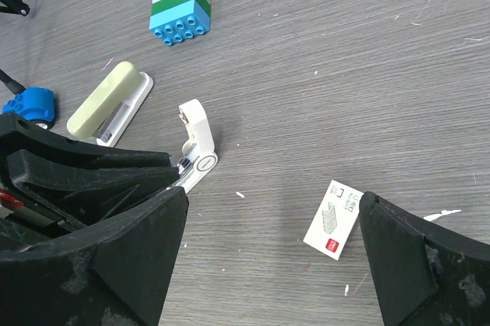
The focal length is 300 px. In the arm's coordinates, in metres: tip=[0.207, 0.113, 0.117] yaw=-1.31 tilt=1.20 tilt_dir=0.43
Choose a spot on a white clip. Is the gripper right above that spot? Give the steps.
White clip: at (198, 161)
Going straight down, the gripper lands at: (320, 217)
Gap right in the picture ≈ -0.112 m
Gap up in the picture ≈ 0.056 m
Picture right, in the arm's axes = (cos(yaw), sin(yaw)) = (cos(-1.31), sin(-1.31)) = (0.258, -0.966)
Picture up, in the arm's axes = (-sin(yaw), cos(yaw)) = (0.966, 0.258)
Move = gap right × picture right + gap up × picture up = -0.112 × (0.258, -0.966) + 0.056 × (0.966, 0.258) = (0.025, 0.123) m
Target = tip + move = (0.207, 0.113) + (0.025, 0.123) = (0.232, 0.236) m
Distance to move = √(0.025² + 0.123²) = 0.126 m
Lined up (within 0.02 m)? 0.126 ≥ 0.02, so no
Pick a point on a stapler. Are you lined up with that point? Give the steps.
Stapler: at (99, 121)
Going straight down, the gripper lands at: (320, 217)
Gap right in the picture ≈ -0.243 m
Gap up in the picture ≈ 0.116 m
Picture right, in the arm's axes = (cos(yaw), sin(yaw)) = (cos(-1.31), sin(-1.31)) = (0.258, -0.966)
Picture up, in the arm's axes = (-sin(yaw), cos(yaw)) = (0.966, 0.258)
Move = gap right × picture right + gap up × picture up = -0.243 × (0.258, -0.966) + 0.116 × (0.966, 0.258) = (0.049, 0.265) m
Target = tip + move = (0.207, 0.113) + (0.049, 0.265) = (0.256, 0.378) m
Distance to move = √(0.049² + 0.265²) = 0.269 m
Lined up (within 0.02 m)? 0.269 ≥ 0.02, so no
